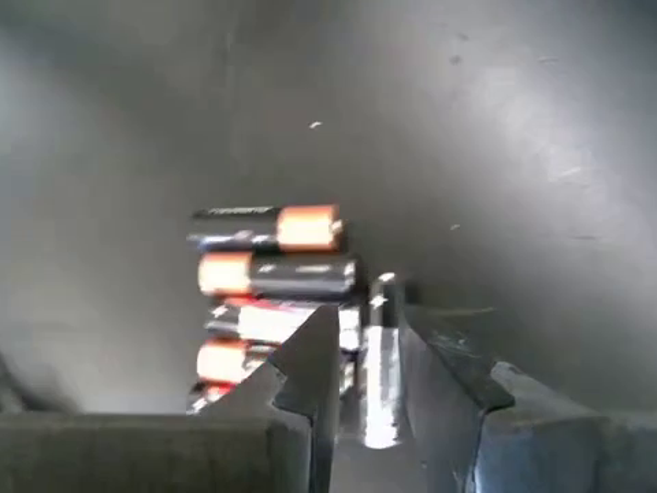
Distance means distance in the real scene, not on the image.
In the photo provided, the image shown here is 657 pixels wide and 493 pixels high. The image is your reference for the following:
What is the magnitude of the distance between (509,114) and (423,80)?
0.028 meters

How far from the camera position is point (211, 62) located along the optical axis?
159 millimetres

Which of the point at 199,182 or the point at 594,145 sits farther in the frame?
the point at 199,182

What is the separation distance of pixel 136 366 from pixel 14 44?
14.4 cm

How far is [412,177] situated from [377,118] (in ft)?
0.073

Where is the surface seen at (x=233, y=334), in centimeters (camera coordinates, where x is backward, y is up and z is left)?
(-13.9, -2.8, 3.0)

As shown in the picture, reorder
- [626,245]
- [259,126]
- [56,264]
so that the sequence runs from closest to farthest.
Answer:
[626,245]
[259,126]
[56,264]

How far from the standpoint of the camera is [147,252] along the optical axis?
0.539 ft

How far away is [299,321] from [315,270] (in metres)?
0.016

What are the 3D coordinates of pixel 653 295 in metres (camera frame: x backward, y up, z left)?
(-0.122, -0.013, -0.089)

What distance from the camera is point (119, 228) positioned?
6.60 inches

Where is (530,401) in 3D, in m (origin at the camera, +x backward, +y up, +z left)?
(-0.061, -0.021, -0.028)

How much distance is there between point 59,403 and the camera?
0.173 m

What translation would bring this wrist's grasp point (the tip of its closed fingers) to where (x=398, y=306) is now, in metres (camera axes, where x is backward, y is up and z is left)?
(-0.024, 0.002, -0.012)

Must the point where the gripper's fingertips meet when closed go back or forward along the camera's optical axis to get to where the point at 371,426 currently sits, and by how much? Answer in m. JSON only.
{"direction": "forward", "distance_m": 0.020}

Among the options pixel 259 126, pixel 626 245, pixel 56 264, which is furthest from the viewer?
pixel 56 264

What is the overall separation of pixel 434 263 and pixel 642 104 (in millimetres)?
72

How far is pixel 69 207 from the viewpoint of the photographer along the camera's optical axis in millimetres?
174

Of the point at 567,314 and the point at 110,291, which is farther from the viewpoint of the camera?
the point at 110,291

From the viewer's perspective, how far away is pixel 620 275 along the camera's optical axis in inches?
4.90

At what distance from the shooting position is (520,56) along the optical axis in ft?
0.435

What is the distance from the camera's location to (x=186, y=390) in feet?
0.521

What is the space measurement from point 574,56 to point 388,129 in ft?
0.185

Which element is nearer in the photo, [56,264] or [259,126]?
[259,126]

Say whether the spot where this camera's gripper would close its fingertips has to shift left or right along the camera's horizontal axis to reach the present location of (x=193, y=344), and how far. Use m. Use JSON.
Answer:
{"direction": "left", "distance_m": 0.057}

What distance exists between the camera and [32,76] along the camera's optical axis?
181mm

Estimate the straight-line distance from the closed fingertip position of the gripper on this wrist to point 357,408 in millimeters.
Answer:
42
